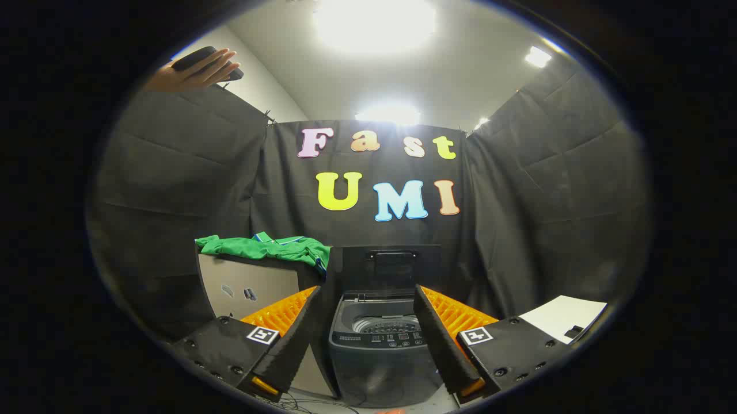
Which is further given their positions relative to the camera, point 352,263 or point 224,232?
point 224,232

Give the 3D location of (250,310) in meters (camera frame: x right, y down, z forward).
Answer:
(-0.297, 0.266, 0.325)

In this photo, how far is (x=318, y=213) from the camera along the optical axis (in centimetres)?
122.7

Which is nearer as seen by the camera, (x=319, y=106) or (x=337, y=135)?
(x=337, y=135)

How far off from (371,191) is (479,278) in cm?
104.5

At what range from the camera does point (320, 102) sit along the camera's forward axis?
2.12 m

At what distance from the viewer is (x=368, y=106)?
225.6cm

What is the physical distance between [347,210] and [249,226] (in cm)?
69.8

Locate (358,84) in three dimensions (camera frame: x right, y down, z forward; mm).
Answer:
(-190, -1859, 1794)

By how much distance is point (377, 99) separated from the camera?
2096 mm

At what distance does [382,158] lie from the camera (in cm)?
134.3

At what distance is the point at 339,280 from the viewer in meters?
0.61

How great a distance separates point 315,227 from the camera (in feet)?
3.92

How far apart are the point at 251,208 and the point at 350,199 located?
70.6cm

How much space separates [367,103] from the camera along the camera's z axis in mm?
2192

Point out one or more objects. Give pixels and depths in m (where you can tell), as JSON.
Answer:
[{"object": "grey top-loading washing machine", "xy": [383, 351], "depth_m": 0.312}, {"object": "white sheet", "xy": [561, 316]}, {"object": "pale cabinet", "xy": [247, 290], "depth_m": 0.334}, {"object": "green garment", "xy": [268, 248], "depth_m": 0.377}, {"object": "dark lid", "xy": [391, 267], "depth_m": 0.628}]

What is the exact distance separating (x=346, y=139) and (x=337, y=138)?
0.07m

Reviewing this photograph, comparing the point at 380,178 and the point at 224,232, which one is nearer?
the point at 224,232
